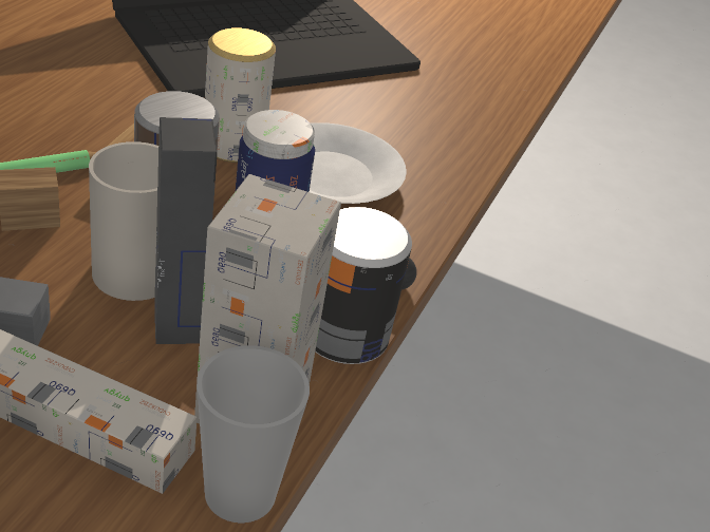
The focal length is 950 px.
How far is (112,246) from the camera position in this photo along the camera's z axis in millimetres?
756

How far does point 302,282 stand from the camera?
1.928 feet

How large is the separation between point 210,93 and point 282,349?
1.287 feet

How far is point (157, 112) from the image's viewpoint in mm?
818

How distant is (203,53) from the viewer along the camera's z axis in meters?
1.12

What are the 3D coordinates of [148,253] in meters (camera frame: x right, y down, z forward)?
(-0.167, -0.010, 0.763)

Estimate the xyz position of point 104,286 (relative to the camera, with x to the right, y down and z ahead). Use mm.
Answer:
(-210, 17, 788)

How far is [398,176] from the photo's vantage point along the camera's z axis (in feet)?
3.17

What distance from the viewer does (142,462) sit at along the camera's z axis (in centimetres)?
63.3

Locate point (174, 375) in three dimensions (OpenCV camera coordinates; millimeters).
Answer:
(-140, 85, 732)

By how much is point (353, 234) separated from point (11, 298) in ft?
0.87

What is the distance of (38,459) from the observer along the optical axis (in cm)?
65.1

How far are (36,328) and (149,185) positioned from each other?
0.16 metres

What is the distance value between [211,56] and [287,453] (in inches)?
17.83

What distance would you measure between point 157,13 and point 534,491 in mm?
918

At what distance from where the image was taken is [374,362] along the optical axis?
0.78 m

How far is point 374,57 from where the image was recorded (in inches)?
46.51

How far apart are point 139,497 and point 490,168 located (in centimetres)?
56.4
